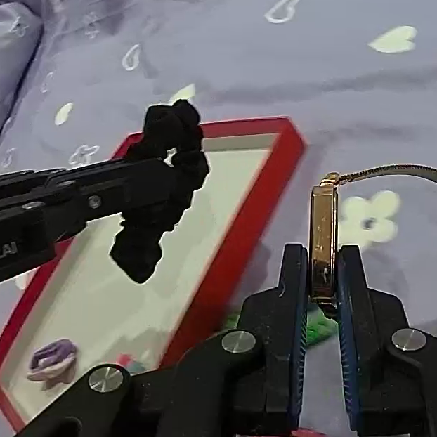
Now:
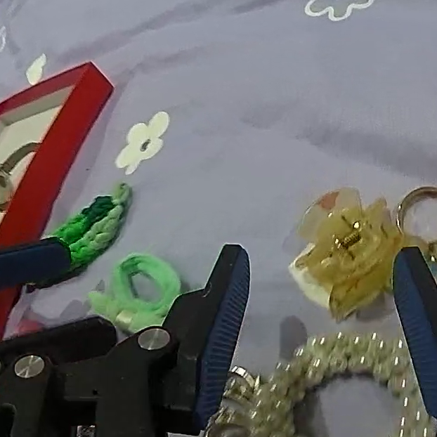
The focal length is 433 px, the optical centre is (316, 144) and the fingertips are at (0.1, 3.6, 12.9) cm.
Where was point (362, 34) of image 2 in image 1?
out of view
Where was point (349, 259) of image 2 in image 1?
out of view
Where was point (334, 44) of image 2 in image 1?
out of view
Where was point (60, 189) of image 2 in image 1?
[254, 250]
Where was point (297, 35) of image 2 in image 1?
out of view
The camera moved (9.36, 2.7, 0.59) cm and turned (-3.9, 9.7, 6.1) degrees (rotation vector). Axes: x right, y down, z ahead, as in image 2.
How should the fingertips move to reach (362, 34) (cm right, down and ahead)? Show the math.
Match in image 1: out of view, so can't triangulate
Estimated depth ≈ 21.9 cm
Right of the camera ≈ 2.4 cm
Down from the camera ≈ -5.7 cm
Offset = (right, down, depth) - fingertips = (2.4, -5.7, 21.9) - (0.1, 3.6, 12.9) = (2.3, -9.3, 9.0) cm
Between the fingers? no
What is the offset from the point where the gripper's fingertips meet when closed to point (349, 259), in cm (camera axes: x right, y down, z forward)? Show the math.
Match in image 1: out of view, so can't triangulate
Estimated depth ≈ 13.9 cm
Right of the camera = (x - centre x) · depth / focal length = (349 - 316) · 13.9 / 433 = 1.1 cm
Down from the camera = (y - centre y) · depth / focal length = (259 - 144) · 13.9 / 433 = 3.7 cm
Offset = (right, down, depth) - fingertips = (1.1, 3.7, 13.9) - (0.1, 3.6, 12.9) = (1.0, 0.1, 1.0) cm
Between the fingers? maybe
